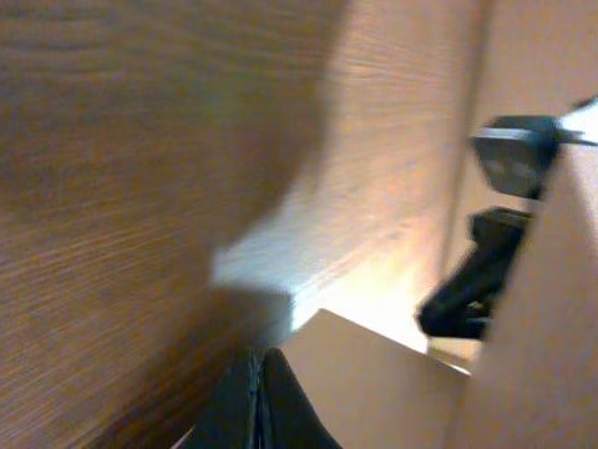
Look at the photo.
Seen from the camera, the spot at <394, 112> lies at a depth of 385 mm.
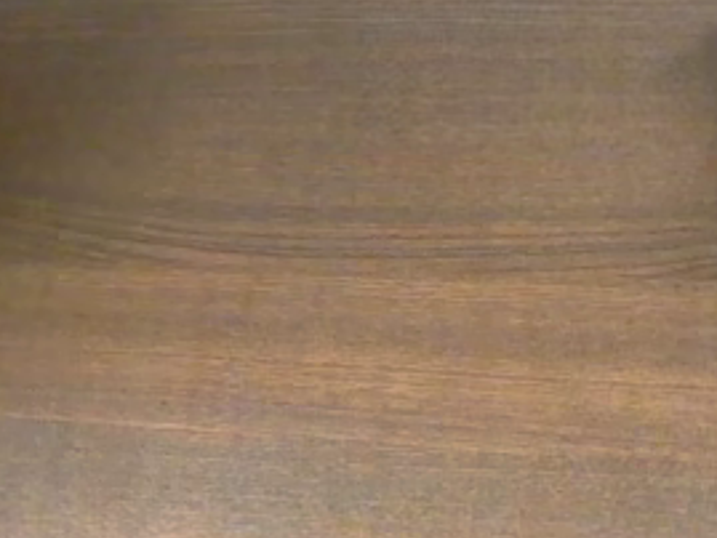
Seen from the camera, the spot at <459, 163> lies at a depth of 522 mm.
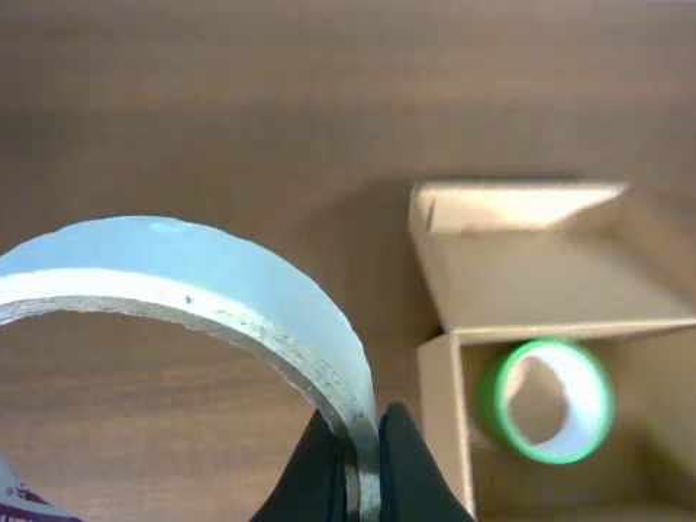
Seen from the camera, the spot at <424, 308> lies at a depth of 413 mm.
